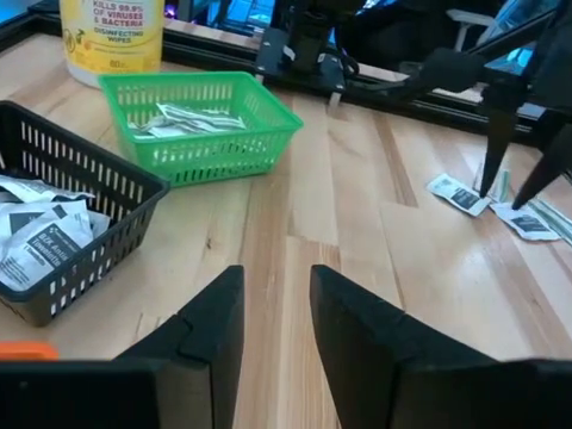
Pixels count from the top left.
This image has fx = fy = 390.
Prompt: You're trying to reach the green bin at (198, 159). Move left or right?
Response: Easy: left.

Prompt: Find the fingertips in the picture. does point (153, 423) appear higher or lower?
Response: Point (153, 423) is lower in the picture.

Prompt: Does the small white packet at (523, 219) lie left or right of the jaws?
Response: Going by the photo, right.

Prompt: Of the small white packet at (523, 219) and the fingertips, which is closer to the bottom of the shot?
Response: The fingertips are closer to the bottom edge than the small white packet at (523, 219).

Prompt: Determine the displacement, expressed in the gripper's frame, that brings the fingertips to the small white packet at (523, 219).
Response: It's 27.9 cm to the right, 8.2 cm down and 27.7 cm forward.

